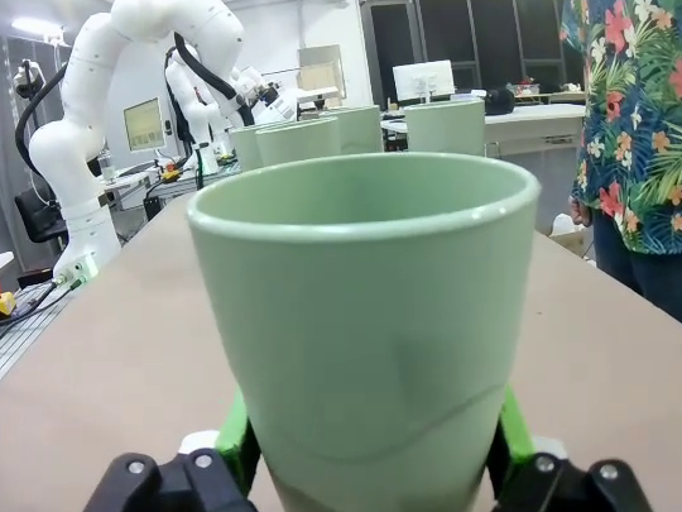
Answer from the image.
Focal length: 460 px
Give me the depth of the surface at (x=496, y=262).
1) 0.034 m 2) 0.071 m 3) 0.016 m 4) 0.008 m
2
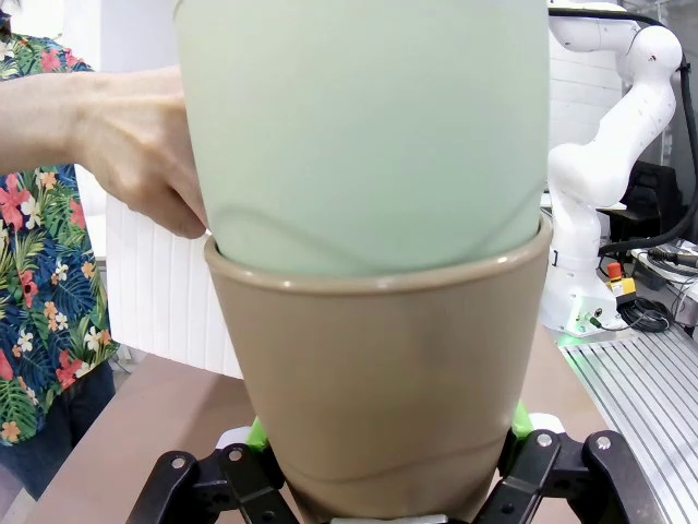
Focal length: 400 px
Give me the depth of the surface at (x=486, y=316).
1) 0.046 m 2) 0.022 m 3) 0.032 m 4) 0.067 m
4
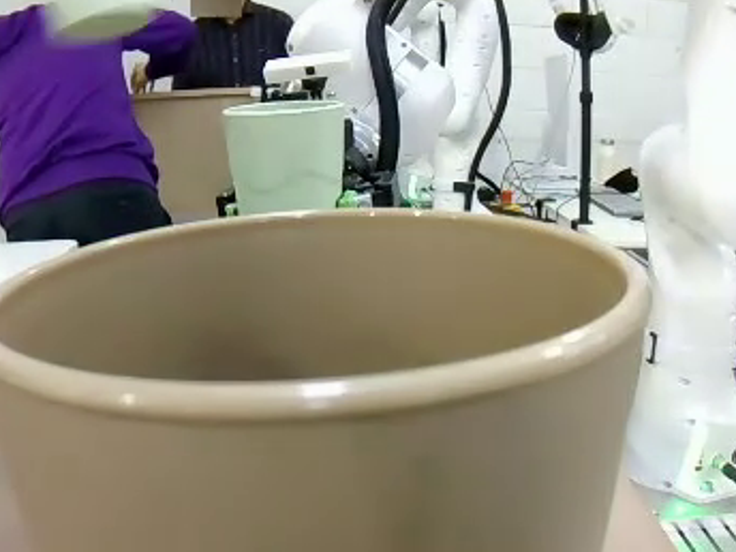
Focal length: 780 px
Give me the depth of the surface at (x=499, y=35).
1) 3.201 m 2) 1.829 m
2
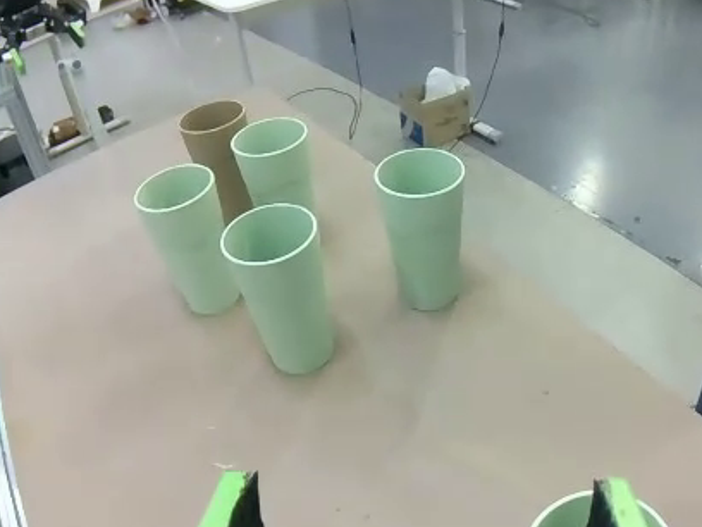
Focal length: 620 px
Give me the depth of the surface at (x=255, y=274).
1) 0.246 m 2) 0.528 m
2
